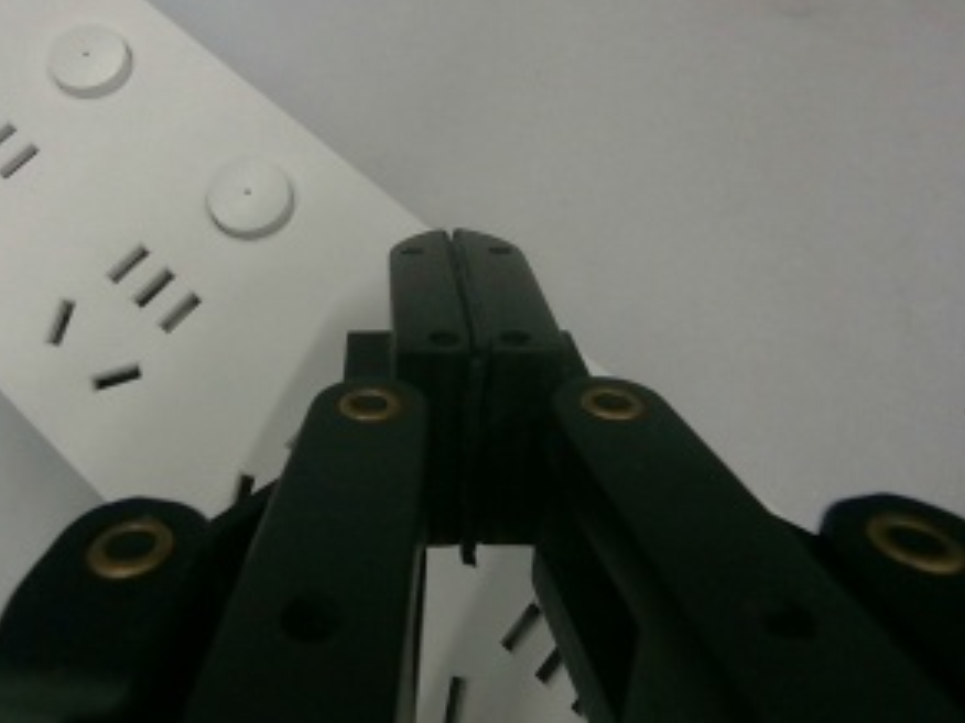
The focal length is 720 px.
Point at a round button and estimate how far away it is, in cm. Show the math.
Location: (249, 193)
Edges: (206, 199), (292, 199)
Apparent size = 292 − 206 = 86 px
Actual size ≈ 1.5 cm
Distance = focal length × actual size ÷ apparent size = 720 × 1.5 ÷ 86 = 12.6 cm
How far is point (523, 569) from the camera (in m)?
0.104
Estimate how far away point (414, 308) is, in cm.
8.9
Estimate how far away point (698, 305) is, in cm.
15.2
